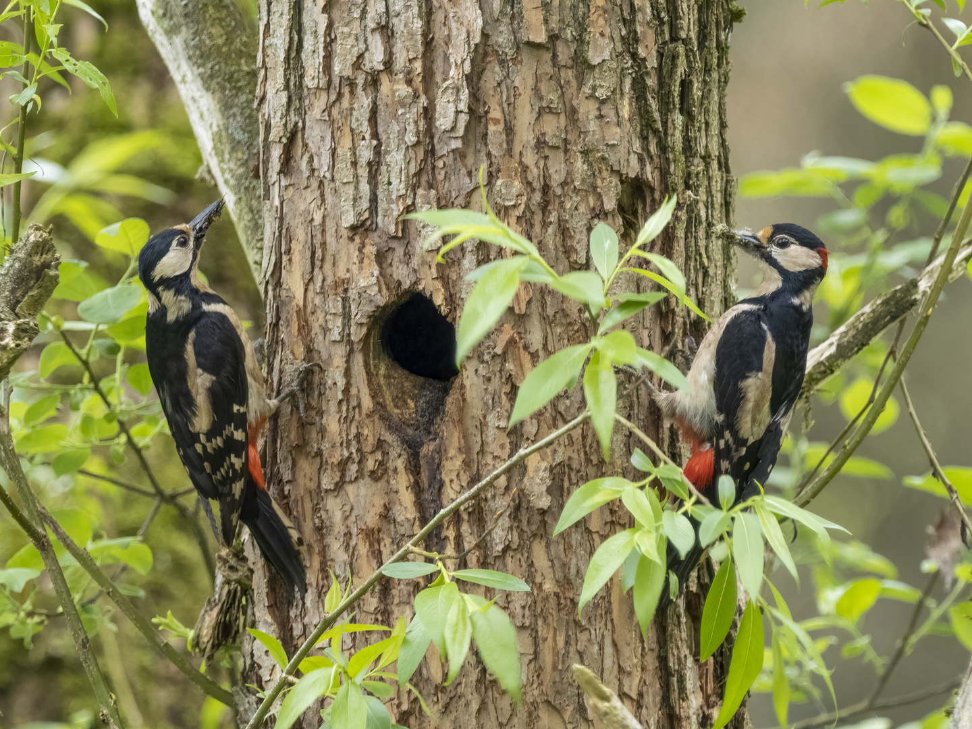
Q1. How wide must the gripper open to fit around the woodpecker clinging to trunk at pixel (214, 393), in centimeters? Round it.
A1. About 7 cm.

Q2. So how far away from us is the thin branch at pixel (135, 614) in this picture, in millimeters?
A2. About 499 mm.

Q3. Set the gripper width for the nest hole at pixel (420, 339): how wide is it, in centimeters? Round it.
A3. About 4 cm.

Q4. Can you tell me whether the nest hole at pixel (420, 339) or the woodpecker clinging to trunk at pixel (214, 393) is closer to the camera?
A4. The woodpecker clinging to trunk.

